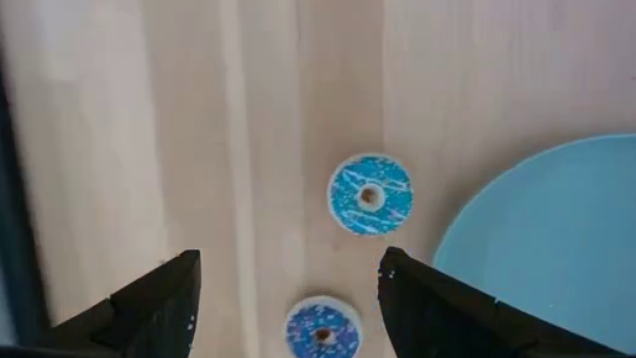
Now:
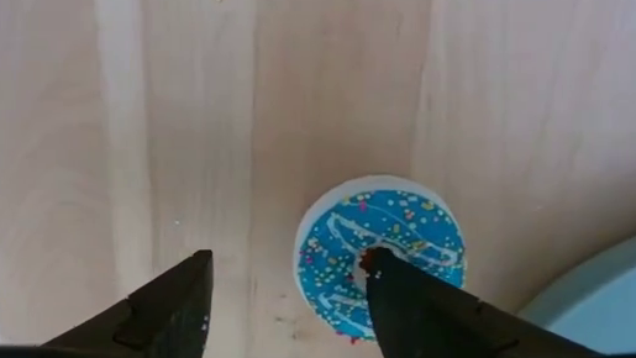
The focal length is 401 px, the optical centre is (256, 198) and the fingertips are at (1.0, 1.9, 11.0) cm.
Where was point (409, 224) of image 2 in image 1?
[381, 171]
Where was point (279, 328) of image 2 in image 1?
[325, 245]
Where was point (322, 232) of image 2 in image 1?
[340, 178]
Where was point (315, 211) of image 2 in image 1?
[338, 168]
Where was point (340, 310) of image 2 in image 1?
[352, 218]
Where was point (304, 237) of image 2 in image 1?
[332, 183]
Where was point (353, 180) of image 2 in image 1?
[356, 153]
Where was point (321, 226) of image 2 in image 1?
[339, 175]
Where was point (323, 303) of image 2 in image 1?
[344, 215]
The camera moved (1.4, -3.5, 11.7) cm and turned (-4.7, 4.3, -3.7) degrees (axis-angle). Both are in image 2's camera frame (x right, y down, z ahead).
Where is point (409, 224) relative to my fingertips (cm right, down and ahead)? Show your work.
Same point in image 1: (381, 171)
Lens distortion: small
With the camera's turn undone = (381, 171) rotated by (4.7, -4.3, 3.7) degrees = (352, 146)
Shift in y = 146 - 224 = -78 px
Pixels from centre = 146 - 198 = -52 px
Depth = (focal length · move down - pixels from centre · move ahead) / shift = (401 · (-3.5) - (-52) · 11.7) / (-78) = (-1403.5 - (-608.4)) / (-78) = -795.1 / (-78) = 10.2 cm
Right of the camera = (x - centre x) · depth / focal length = (409 - 256) · 10.2 / 401 = 3.9 cm
Down from the camera = (y - centre y) · depth / focal length = (224 - 198) · 10.2 / 401 = 0.7 cm
Offset = (right, down, depth) - fingertips = (3.9, 0.7, 10.2) - (1.0, 1.9, 11.0) = (2.9, -1.2, -0.8) cm
Between the fingers? maybe
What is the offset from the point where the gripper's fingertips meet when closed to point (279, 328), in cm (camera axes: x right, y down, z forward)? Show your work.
Same point in image 1: (325, 245)
Lens distortion: small
With the camera's turn undone = (325, 245) rotated by (4.7, -4.3, 3.7) degrees = (292, 215)
Shift in y = 215 - 328 = -113 px
Pixels from centre = 215 - 198 = 17 px
Depth = (focal length · move down - pixels from centre · move ahead) / shift = (401 · (-3.5) - 17 · 11.7) / (-113) = (-1403.5 - 198.9) / (-113) = -1602.4 / (-113) = 14.2 cm
Right of the camera = (x - centre x) · depth / focal length = (279 - 256) · 14.2 / 401 = 0.8 cm
Down from the camera = (y - centre y) · depth / focal length = (328 - 198) · 14.2 / 401 = 4.6 cm
Offset = (right, down, depth) - fingertips = (0.8, 4.6, 14.2) - (1.0, 1.9, 11.0) = (-0.2, 2.7, 3.2) cm
Between the fingers? no
